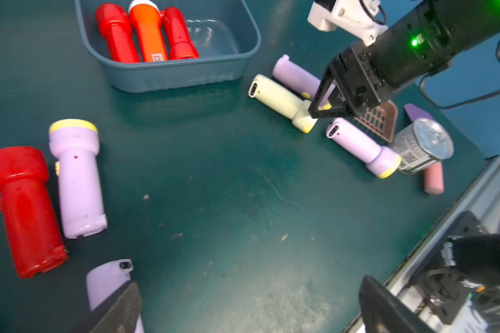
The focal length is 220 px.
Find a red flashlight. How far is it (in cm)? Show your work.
Pixel: (16, 167)
Edges: (9, 147), (47, 270)
Size in the image = sqrt((47 - 9)^2 + (270 - 147)^2) = 129 px
Physical size ≈ 11.7 cm
Distance = focal length * physical size / size in the image = 220 * 11.7 / 129 = 20.0 cm
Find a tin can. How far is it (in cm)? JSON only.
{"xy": [423, 144], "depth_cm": 34.1}
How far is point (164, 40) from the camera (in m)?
0.35
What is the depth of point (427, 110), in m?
0.48
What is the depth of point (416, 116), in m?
0.45
